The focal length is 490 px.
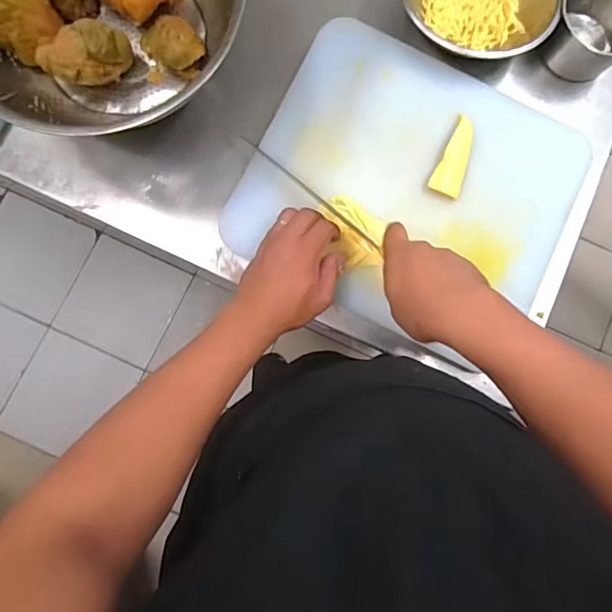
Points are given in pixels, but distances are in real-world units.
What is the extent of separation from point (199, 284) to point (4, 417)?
24.51 inches

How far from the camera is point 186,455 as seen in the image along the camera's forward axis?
431 millimetres

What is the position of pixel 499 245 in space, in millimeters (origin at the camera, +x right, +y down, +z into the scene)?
(245, -78, 598)

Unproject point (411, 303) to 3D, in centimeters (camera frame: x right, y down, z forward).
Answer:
(9.5, -0.4, 43.1)

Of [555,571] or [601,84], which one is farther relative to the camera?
[601,84]

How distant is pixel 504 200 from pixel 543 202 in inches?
1.90

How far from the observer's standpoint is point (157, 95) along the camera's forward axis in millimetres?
552

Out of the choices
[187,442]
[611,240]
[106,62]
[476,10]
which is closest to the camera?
[187,442]

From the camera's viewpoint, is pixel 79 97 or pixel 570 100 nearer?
pixel 79 97

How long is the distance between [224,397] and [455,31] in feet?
1.78

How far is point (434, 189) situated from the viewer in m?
0.59

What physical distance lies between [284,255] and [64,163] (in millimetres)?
336

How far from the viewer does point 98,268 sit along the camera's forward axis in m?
1.47

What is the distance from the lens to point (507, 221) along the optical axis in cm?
59.4

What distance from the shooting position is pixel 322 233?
1.745 feet

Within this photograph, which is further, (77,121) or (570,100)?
(570,100)

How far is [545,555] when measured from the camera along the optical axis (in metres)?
0.24

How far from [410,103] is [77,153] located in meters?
0.43

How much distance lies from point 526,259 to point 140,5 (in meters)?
0.53

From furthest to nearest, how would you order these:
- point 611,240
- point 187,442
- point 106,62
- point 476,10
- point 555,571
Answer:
point 611,240, point 476,10, point 106,62, point 187,442, point 555,571

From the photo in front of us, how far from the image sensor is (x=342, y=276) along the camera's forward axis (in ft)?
1.98

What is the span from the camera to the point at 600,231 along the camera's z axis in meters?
1.45

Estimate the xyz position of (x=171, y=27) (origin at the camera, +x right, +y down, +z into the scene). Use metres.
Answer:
(-0.143, -0.300, 0.508)
